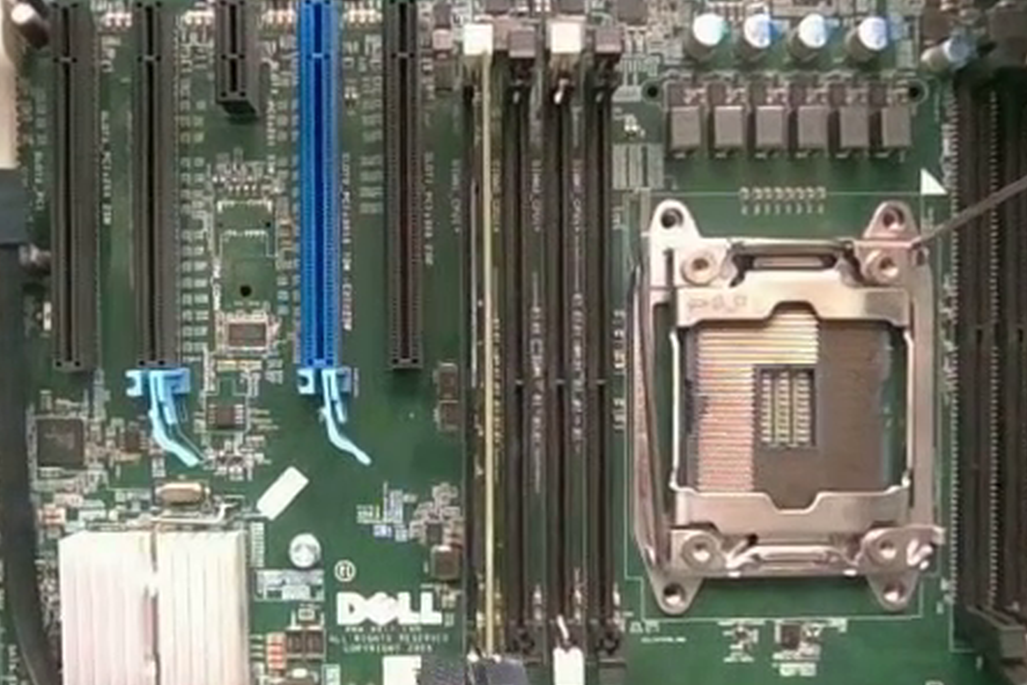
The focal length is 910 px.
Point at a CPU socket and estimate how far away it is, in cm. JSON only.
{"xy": [782, 355], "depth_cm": 22.6}
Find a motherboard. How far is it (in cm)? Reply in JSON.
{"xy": [315, 84], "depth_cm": 22.1}
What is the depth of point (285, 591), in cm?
22.9
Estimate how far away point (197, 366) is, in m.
0.229
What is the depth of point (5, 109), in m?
0.221
